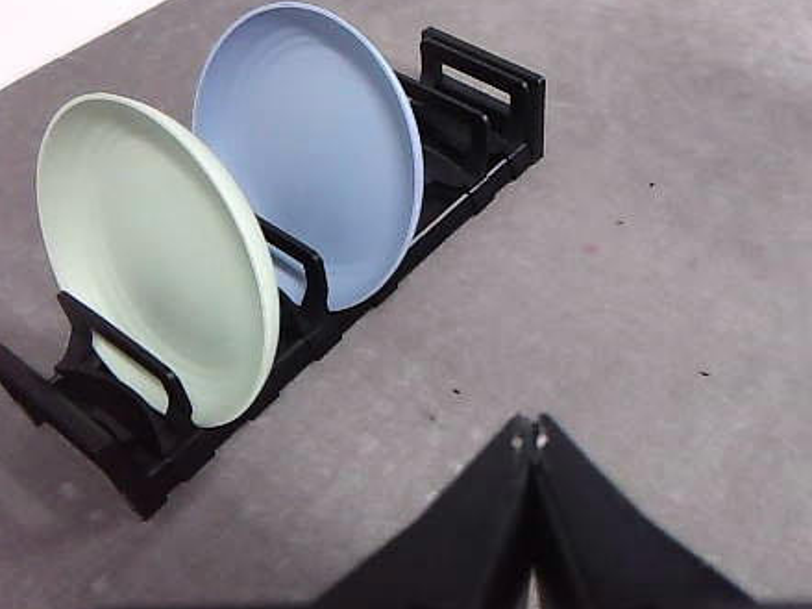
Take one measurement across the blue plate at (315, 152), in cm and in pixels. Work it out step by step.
Physical size ≈ 18.4 cm
Opposite edges: (233, 23), (406, 245)
Size in the image = √((406 - 233)² + (245 - 23)²) = 281 px
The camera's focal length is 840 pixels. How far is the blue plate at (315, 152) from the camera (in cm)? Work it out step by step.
Distance from the camera = focal length · physical size / size in the image = 840 · 18.4 / 281 = 55.0 cm
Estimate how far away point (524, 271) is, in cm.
61.2
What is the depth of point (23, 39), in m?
0.741
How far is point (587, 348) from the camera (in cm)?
56.7
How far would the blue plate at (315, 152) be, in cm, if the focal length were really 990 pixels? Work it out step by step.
Distance from the camera = focal length · physical size / size in the image = 990 · 18.4 / 281 = 64.8 cm
